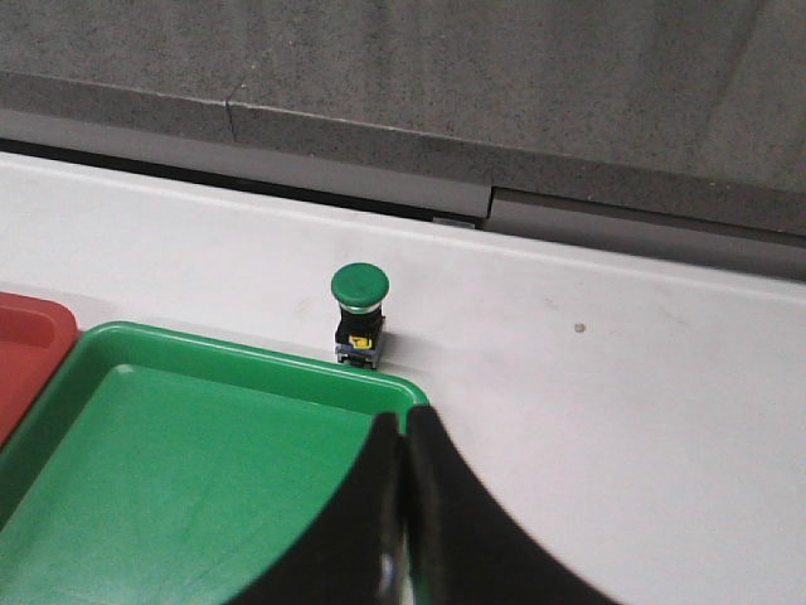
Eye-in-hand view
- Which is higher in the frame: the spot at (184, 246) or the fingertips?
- The spot at (184, 246).
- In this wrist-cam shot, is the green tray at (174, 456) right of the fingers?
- No.
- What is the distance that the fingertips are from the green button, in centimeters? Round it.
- Approximately 29 cm.
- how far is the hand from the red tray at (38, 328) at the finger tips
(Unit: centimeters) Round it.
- 42 cm.
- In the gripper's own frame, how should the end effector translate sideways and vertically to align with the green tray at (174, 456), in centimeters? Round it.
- Left by 15 cm and down by 17 cm.
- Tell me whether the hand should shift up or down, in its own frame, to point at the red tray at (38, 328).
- Down.
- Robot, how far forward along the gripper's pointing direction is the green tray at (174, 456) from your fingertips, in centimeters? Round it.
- 24 cm.
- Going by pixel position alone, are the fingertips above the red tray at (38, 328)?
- No.
